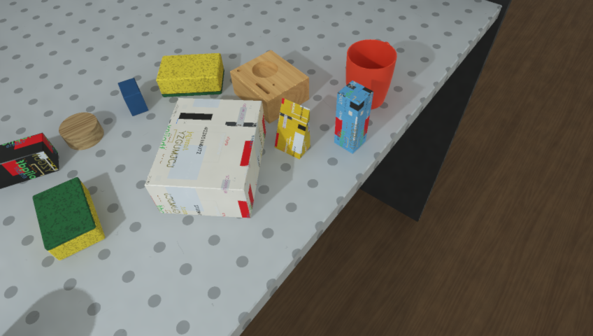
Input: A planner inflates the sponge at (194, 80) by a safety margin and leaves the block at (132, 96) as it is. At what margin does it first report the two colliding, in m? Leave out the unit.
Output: 0.029
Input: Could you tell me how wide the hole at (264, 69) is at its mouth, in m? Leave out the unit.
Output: 0.041
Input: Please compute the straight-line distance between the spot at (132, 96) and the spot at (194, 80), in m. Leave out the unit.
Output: 0.096
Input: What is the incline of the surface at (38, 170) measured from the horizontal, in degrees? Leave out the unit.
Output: 90
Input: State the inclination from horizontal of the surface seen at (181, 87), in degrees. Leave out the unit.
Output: 90
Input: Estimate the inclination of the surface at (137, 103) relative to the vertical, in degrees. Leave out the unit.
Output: 0
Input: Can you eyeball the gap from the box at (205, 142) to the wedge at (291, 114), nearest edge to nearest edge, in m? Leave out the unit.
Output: 0.016
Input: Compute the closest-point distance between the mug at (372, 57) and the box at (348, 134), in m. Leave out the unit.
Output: 0.045
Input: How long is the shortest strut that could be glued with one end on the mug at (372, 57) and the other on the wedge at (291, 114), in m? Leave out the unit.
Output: 0.102
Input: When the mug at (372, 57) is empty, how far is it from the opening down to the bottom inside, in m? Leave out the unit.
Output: 0.080
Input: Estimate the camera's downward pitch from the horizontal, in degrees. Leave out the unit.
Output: 52
